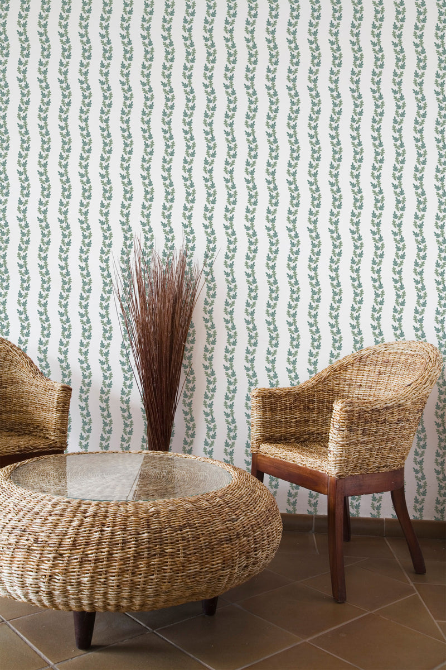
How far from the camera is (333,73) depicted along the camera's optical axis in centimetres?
278

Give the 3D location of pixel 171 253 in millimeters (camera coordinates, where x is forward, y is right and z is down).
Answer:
(2857, -273, -432)

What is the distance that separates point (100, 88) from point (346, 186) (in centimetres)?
143

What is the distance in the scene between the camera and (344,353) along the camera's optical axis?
2.75 meters

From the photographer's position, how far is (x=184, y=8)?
2.87 meters

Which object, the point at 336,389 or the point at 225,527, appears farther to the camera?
the point at 336,389

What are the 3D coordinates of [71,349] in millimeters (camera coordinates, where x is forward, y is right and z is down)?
(2936, -822, 77)

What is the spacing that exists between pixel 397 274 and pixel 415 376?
61cm

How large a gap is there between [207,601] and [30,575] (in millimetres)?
693

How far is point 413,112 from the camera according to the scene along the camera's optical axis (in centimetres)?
272

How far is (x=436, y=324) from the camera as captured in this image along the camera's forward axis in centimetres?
269

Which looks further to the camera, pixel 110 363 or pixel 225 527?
pixel 110 363

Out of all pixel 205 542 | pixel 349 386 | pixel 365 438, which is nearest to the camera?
pixel 205 542

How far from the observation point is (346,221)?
2758mm

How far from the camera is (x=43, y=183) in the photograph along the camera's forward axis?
2965 mm

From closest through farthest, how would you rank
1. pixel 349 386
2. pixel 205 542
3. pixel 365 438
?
pixel 205 542 → pixel 365 438 → pixel 349 386

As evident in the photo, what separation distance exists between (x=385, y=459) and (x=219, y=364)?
3.42 feet

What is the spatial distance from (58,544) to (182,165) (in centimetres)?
211

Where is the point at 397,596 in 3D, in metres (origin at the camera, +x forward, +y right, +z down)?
(1.97, 0.64, 0.95)

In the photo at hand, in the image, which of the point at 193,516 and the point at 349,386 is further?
the point at 349,386

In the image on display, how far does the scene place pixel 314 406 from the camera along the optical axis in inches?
98.6

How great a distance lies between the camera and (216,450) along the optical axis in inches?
111

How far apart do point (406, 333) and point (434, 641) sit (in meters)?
1.44
